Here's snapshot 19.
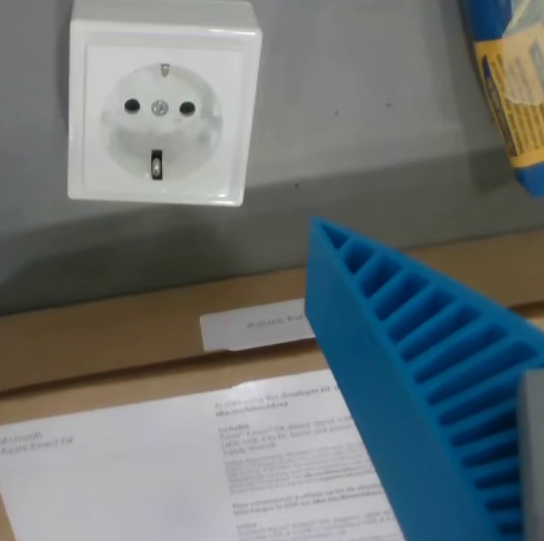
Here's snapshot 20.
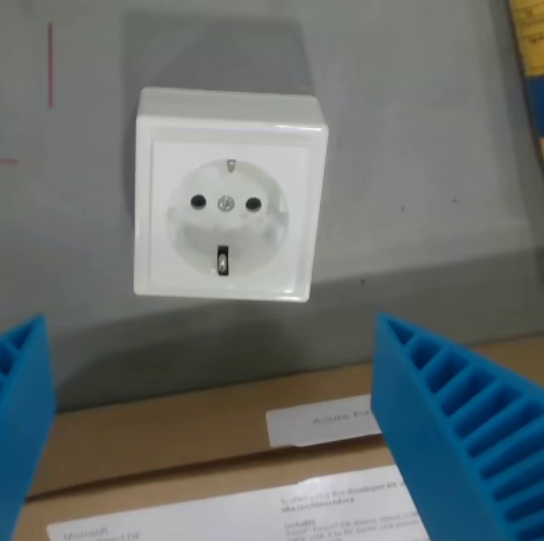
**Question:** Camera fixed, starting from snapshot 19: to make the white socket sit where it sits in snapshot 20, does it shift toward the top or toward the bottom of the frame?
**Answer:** Toward the bottom.

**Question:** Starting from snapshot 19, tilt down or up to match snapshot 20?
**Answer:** Up.

